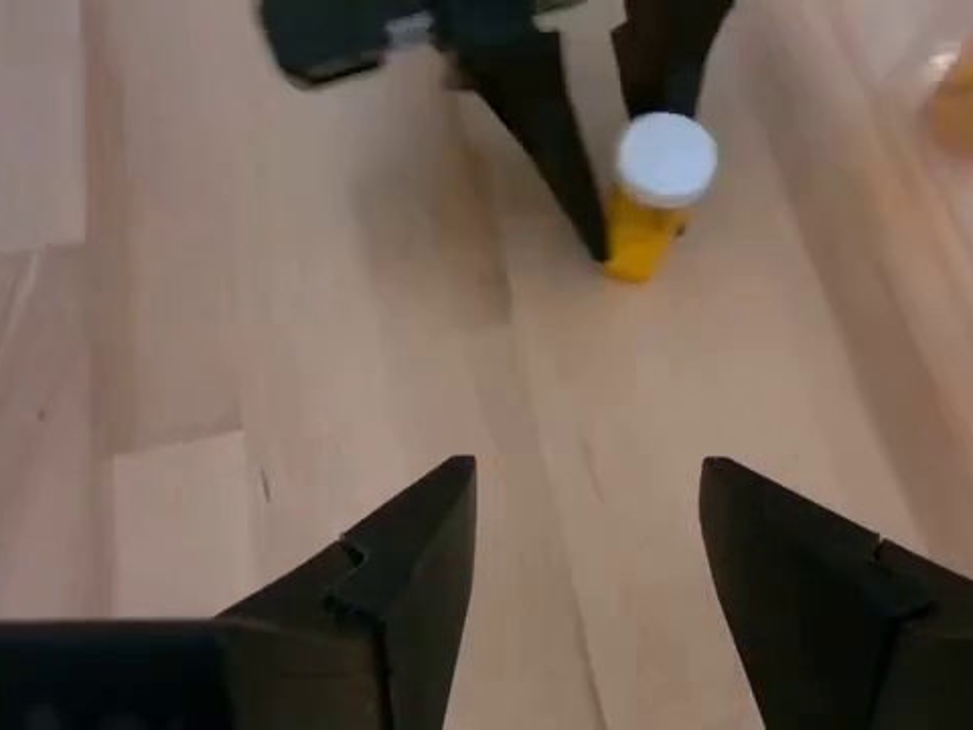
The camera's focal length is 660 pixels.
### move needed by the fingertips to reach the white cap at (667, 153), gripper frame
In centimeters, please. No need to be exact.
Roughly 3 cm to the right, 5 cm up and 11 cm forward.

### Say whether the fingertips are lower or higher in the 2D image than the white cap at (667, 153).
In the 2D image, the fingertips appear lower than the white cap at (667, 153).

